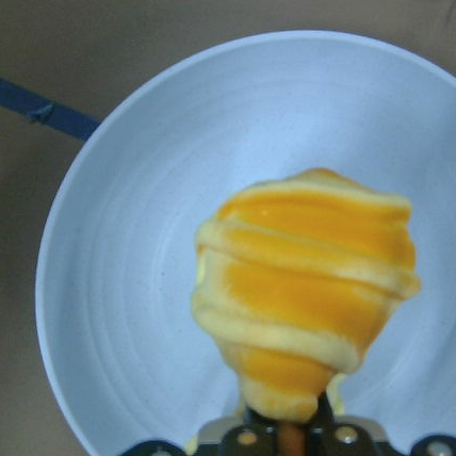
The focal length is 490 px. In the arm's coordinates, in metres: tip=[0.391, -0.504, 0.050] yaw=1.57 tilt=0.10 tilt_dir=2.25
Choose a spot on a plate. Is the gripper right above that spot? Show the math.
Plate: pixel (258, 108)
Where the gripper would land: (282, 399)
Error right in the image: about -0.002 m
Error up in the image: about 0.102 m
Image right, in the arm's axes = (cos(yaw), sin(yaw)) = (cos(1.57), sin(1.57)) = (0.001, 1.000)
Image up, in the arm's axes = (-sin(yaw), cos(yaw)) = (-1.000, 0.001)
Move = error right * image right + error up * image up = -0.002 * (0.001, 1.000) + 0.102 * (-1.000, 0.001) = (-0.102, -0.002) m
Target = tip + move = (0.391, -0.504) + (-0.102, -0.002) = (0.289, -0.506) m
Length of the move = sqrt((-0.102)^2 + (-0.002)^2) = 0.102 m
Lined up (within 0.02 m)? 0.102 >= 0.02, so no
